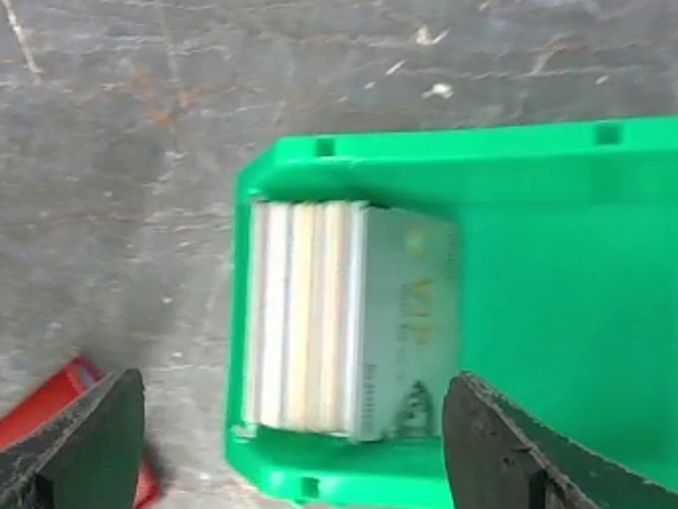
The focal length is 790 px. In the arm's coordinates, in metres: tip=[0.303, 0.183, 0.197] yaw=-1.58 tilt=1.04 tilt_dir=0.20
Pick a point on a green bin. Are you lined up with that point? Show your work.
Green bin: at (596, 227)
Where the gripper would land if it went straight down: (445, 388)
Offset right in the image ≈ 0.061 m
Offset up in the image ≈ 0.061 m
Image right, in the arm's axes = (cos(yaw), sin(yaw)) = (cos(-1.58), sin(-1.58)) = (-0.009, -1.000)
Image up, in the arm's axes = (-sin(yaw), cos(yaw)) = (1.000, -0.009)
Move = offset right · image right + offset up · image up = 0.061 · (-0.009, -1.000) + 0.061 · (1.000, -0.009) = (0.060, -0.062) m
Goal = tip + move = (0.303, 0.183) + (0.060, -0.062) = (0.363, 0.121) m
Length of the move = √(0.060² + (-0.062)²) = 0.086 m
Lined up (within 0.02 m)? 0.086 ≥ 0.02, so no
